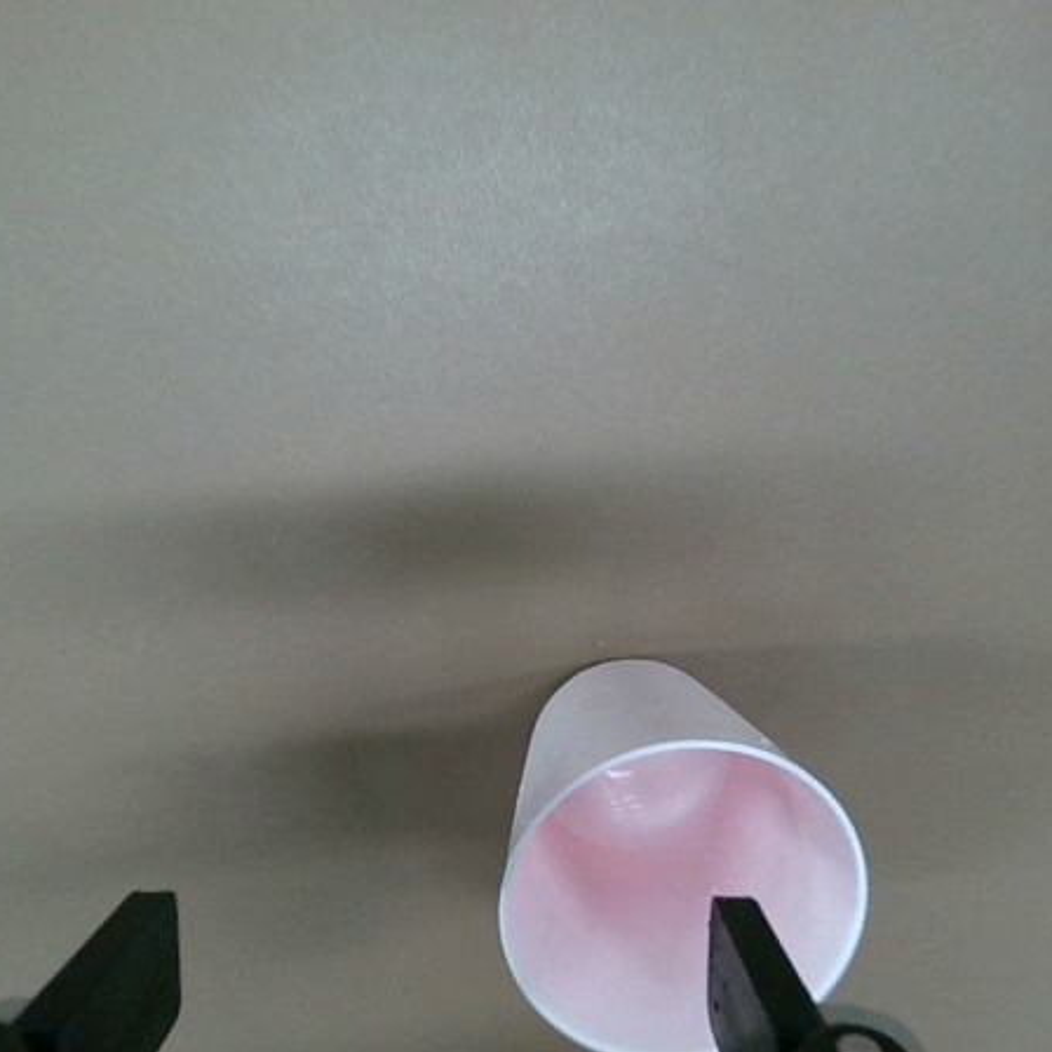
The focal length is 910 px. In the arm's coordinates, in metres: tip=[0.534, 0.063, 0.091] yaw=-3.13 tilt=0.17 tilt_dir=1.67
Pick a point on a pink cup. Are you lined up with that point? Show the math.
Pink cup: at (663, 808)
Going straight down, the gripper lands at: (462, 712)
Gap right in the image ≈ 0.057 m
Gap up in the image ≈ -0.031 m
Image right, in the arm's axes = (cos(yaw), sin(yaw)) = (cos(-3.13), sin(-3.13)) = (-1.000, -0.012)
Image up, in the arm's axes = (-sin(yaw), cos(yaw)) = (0.012, -1.000)
Move = gap right · image right + gap up · image up = 0.057 · (-1.000, -0.012) + (-0.031) · (0.012, -1.000) = (-0.057, 0.030) m
New position = tip + move = (0.534, 0.063) + (-0.057, 0.030) = (0.477, 0.093) m
Length of the move = √((-0.057)² + 0.030²) = 0.064 m
Lined up (within 0.02 m)? 0.064 ≥ 0.02, so no
